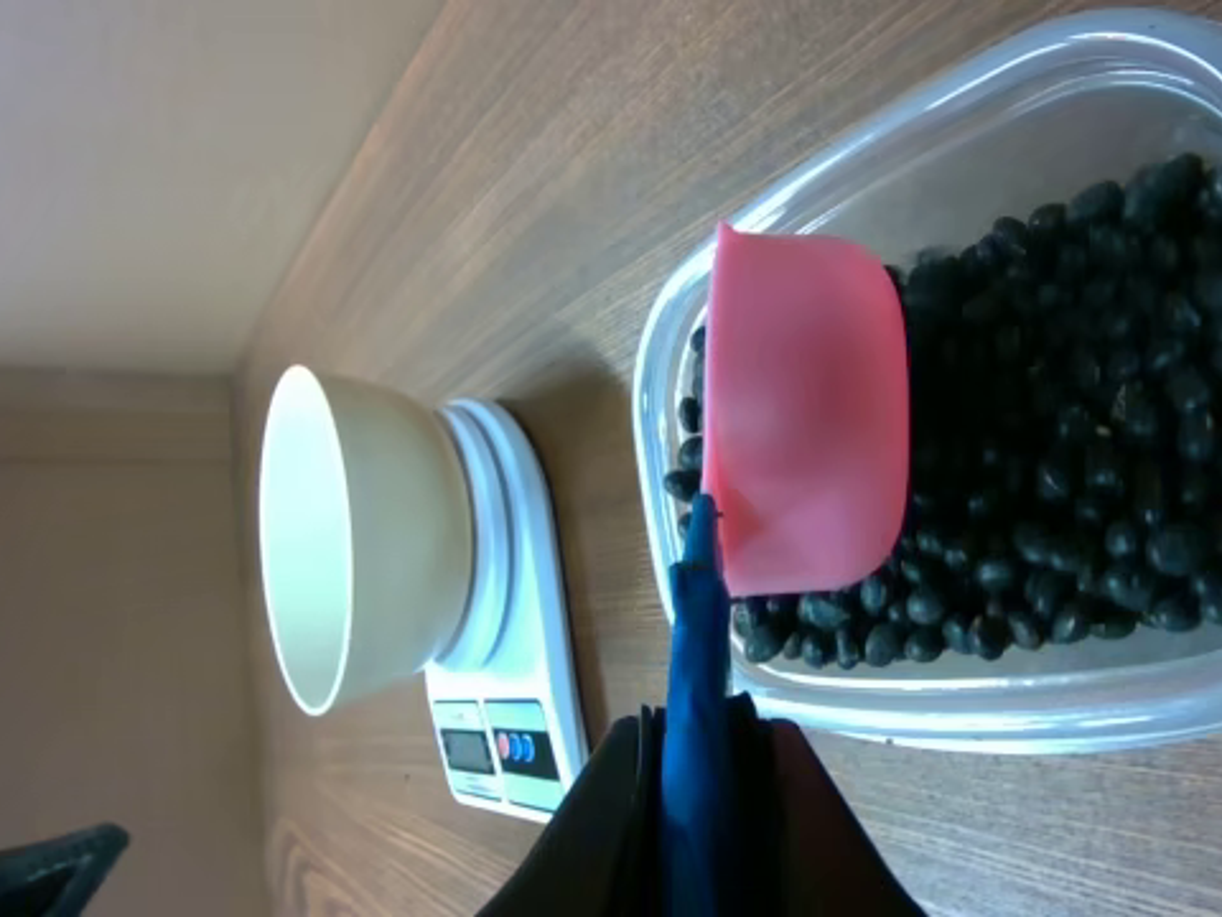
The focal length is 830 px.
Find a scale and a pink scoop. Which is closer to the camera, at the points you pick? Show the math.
Scale: at (500, 683), depth ~ 41.1 cm
Pink scoop: at (805, 459), depth ~ 13.7 cm
Comparison: 13.7 < 41.1
Closer to the camera: pink scoop
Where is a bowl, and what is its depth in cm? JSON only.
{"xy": [1121, 87], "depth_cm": 13.3}
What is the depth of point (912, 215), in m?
0.18
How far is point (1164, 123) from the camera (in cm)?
14.2
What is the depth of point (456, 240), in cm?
49.5
